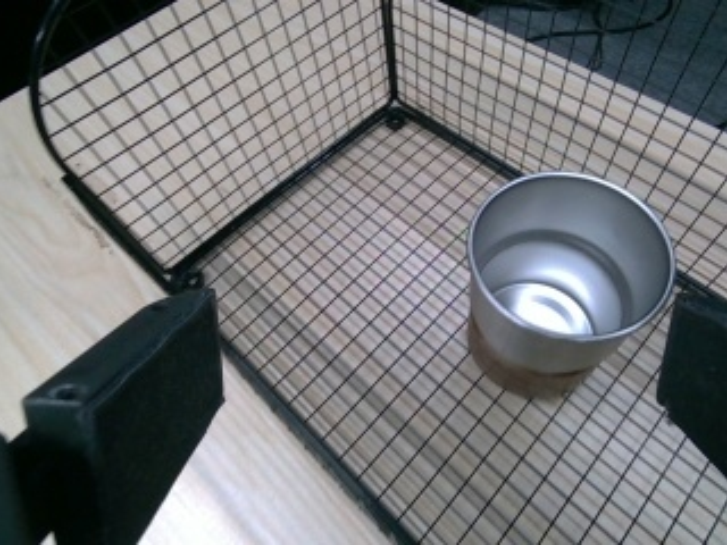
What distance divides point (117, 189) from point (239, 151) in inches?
3.53

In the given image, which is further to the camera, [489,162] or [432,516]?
[489,162]

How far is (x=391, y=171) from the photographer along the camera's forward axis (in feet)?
1.098

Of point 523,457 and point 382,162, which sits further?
point 382,162

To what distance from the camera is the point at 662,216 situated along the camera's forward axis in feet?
0.959

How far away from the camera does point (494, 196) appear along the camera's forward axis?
203mm

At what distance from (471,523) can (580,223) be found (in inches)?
5.79

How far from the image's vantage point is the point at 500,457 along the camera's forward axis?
0.236 meters

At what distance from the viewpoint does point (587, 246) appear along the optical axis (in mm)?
232

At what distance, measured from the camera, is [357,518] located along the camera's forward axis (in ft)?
0.761

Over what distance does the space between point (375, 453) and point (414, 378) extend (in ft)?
0.140

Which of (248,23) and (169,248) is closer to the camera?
(169,248)

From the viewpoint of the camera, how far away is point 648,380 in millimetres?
244

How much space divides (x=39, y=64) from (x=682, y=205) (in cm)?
33.8

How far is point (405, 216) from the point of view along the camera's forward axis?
0.315 m

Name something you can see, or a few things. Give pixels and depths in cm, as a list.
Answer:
- cup [571, 266]: 24.7 cm
- basket [285, 191]: 33.3 cm

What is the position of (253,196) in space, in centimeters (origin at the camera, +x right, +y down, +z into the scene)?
(-7.4, -5.2, 34.0)

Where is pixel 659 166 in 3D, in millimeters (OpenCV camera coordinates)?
(193, -69, 309)
